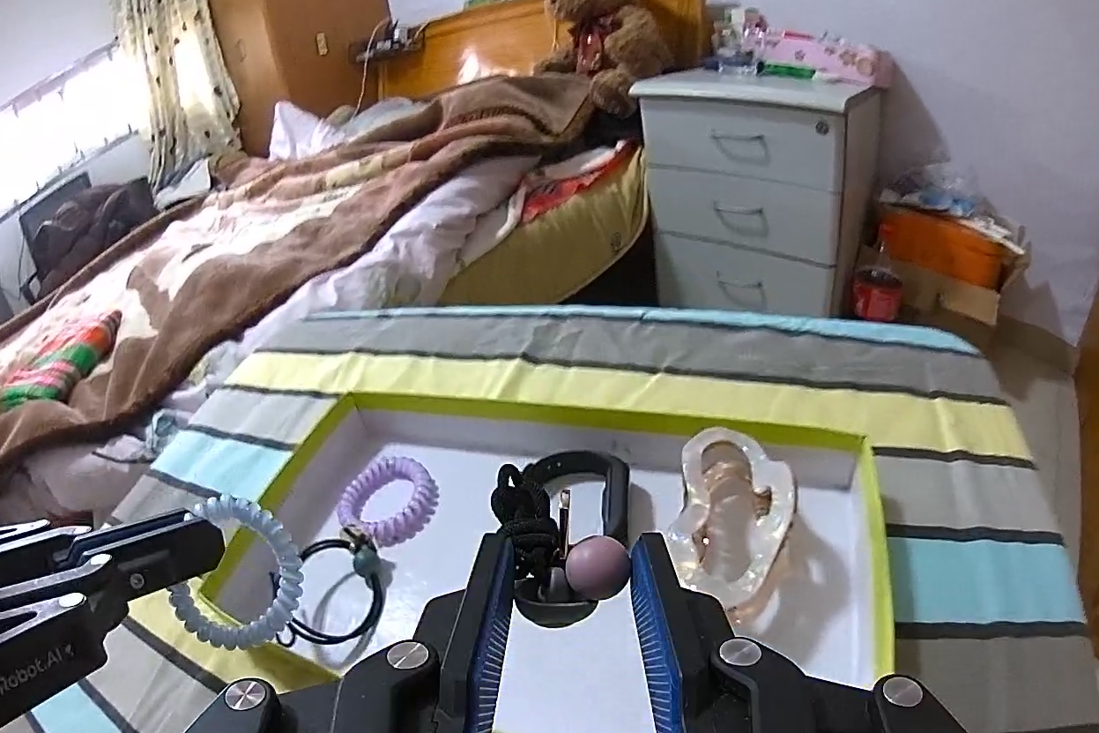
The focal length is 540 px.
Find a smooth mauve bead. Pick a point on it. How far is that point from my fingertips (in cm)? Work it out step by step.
Where the fingertips would meet: at (572, 565), depth ≈ 12.9 cm
Smooth mauve bead: at (597, 564), depth ≈ 11.8 cm
Ahead = object depth - fingertip depth = 11.8 - 12.9 = -1.1 cm
Right of the fingertips ≈ 0.6 cm
Down from the fingertips ≈ -0.3 cm
Total distance = √(ahead² + right² + down²) = √((-1.1)² + 0.6² + (-0.3)²) = 1.3 cm
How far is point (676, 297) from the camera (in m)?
1.129
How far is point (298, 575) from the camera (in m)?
0.167
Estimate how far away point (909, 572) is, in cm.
19.6
